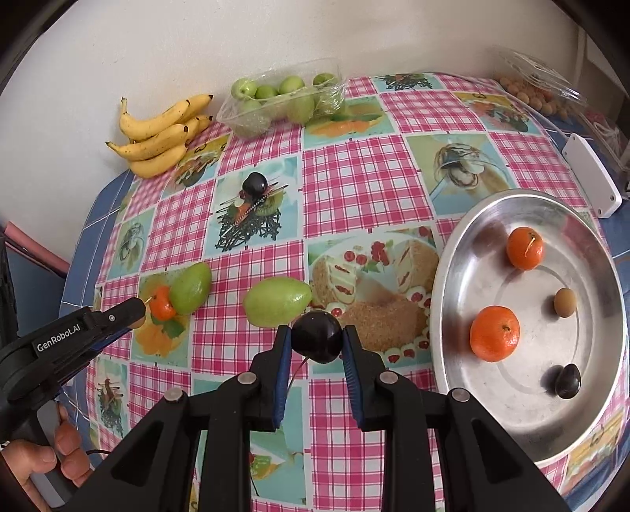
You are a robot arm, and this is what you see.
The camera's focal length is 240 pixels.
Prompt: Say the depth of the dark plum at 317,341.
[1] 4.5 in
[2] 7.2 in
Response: 1

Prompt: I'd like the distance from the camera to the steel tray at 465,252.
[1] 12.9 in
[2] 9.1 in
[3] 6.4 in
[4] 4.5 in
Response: 3

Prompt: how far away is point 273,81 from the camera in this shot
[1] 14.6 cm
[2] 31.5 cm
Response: 2

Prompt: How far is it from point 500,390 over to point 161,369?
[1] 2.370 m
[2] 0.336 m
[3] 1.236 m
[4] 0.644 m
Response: 2

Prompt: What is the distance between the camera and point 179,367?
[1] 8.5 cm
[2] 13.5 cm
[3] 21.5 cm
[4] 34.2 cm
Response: 3

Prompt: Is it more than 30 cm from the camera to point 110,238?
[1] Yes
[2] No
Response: 1

